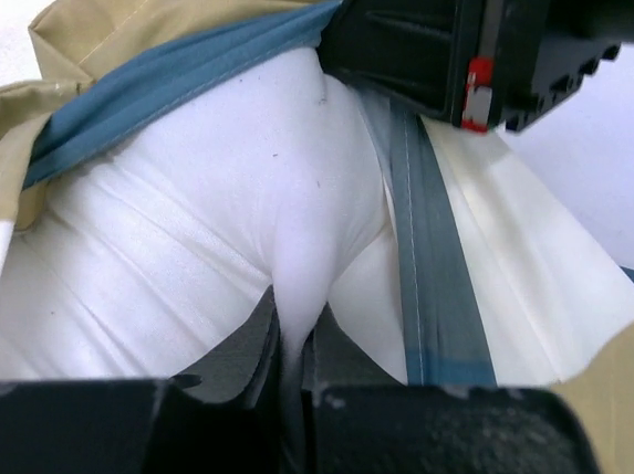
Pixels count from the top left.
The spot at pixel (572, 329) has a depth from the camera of 22.5 cm.
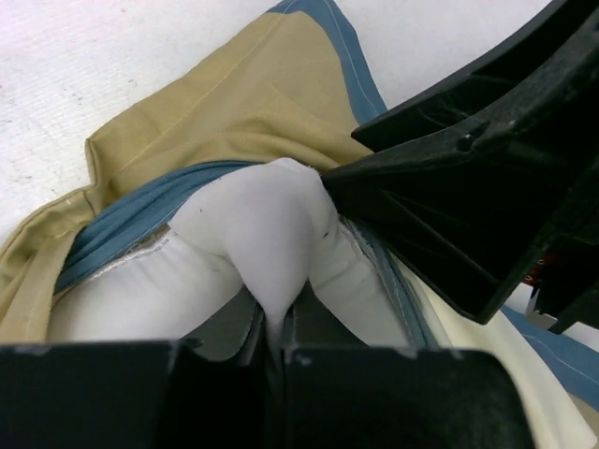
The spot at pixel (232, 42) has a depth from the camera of 24.8 cm.
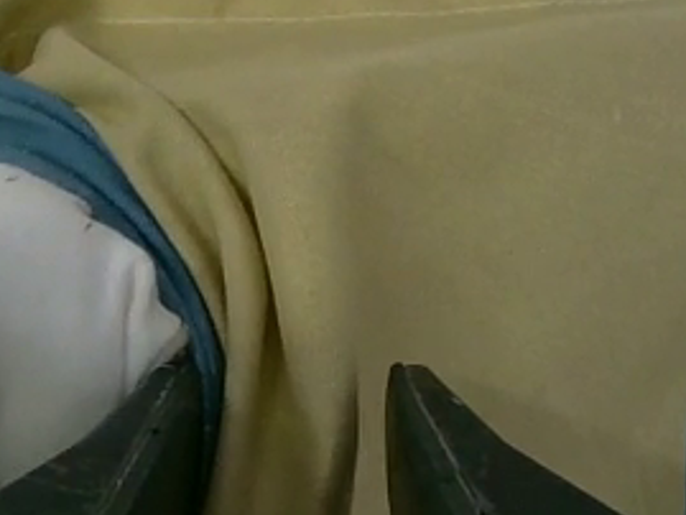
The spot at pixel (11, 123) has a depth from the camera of 18.3 cm.
